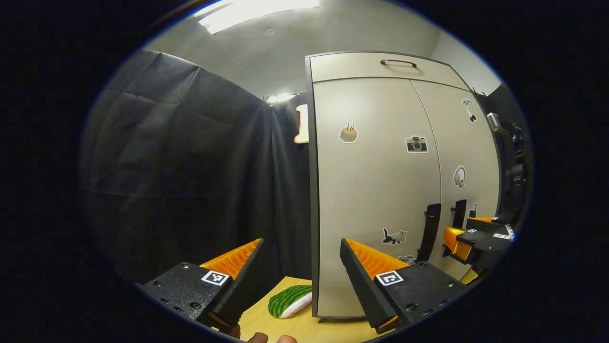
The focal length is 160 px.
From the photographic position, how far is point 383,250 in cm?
24.5

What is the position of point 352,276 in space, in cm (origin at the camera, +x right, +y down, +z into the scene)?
(3.9, 9.3, 9.1)

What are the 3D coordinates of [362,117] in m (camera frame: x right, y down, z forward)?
(0.121, -0.131, 0.281)

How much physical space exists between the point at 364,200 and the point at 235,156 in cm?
69.3

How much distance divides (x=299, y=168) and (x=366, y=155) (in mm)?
755

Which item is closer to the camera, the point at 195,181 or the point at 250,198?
the point at 195,181

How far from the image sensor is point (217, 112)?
612 millimetres

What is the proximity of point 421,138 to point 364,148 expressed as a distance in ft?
0.431

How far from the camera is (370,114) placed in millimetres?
276

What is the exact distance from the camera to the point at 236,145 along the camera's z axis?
758mm

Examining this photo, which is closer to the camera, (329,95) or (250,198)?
(329,95)

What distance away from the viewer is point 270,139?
43.04 inches

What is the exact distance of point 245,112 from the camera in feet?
2.695

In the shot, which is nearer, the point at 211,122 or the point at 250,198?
the point at 211,122

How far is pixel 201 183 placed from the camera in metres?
0.536

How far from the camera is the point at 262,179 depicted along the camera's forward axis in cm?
96.8

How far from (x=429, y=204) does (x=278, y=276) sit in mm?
1178
